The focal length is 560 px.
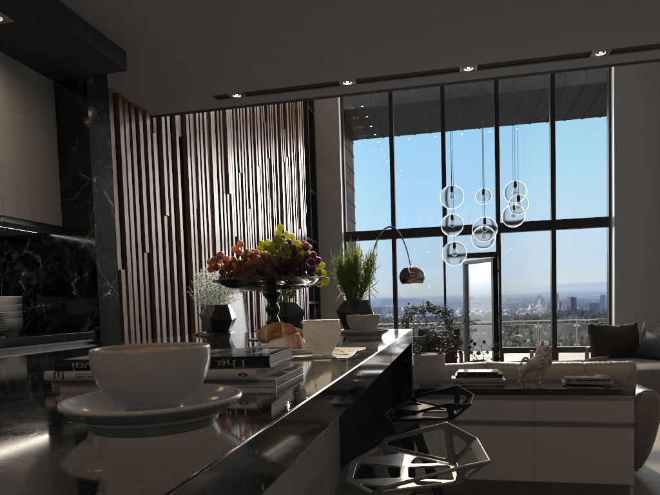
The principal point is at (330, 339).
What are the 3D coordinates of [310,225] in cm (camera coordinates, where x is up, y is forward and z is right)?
(187, 924, -31)

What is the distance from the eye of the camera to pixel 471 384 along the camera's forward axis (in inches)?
144

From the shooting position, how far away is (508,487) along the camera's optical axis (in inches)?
141

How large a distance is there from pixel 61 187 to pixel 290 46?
1.49 meters

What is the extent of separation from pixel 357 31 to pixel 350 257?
60.8 inches

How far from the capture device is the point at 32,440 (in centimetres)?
45

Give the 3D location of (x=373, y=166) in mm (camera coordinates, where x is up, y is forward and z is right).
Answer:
(2972, 9708, 749)

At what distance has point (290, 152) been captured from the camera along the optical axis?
7.51 meters

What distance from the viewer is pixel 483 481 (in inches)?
143

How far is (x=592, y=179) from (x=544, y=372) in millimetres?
6660

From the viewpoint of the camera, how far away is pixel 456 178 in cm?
943

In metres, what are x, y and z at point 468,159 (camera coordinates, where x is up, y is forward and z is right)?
(2.99, 9.37, 2.30)

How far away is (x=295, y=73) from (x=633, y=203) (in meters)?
7.18

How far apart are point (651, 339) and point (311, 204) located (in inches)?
220

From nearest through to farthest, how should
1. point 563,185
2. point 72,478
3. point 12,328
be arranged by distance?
point 72,478 < point 12,328 < point 563,185

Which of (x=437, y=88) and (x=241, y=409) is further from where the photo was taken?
(x=437, y=88)

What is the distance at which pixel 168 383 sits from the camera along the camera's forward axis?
1.50 ft

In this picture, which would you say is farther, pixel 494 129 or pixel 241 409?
pixel 494 129

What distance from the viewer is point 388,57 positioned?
3.20 meters

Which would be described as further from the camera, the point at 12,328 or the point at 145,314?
the point at 145,314

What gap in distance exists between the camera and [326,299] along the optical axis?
384 inches

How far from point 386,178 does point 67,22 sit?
7.54 metres

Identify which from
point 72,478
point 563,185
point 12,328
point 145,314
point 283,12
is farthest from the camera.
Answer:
point 563,185
